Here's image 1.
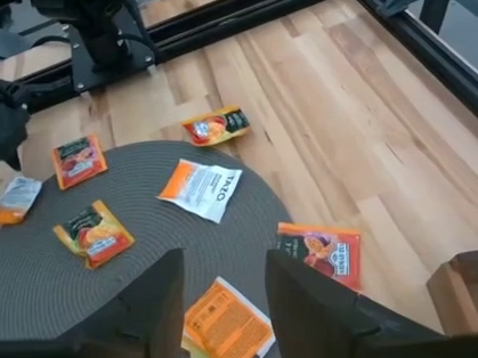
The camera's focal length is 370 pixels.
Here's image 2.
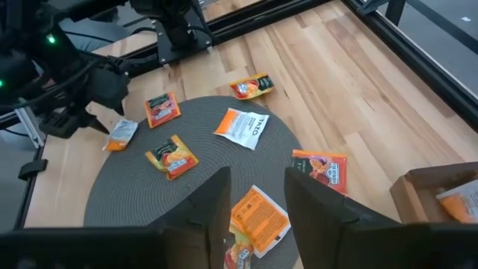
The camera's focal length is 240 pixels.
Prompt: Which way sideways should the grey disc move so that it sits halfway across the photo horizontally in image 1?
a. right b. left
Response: a

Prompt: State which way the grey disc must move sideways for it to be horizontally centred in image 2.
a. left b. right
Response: b

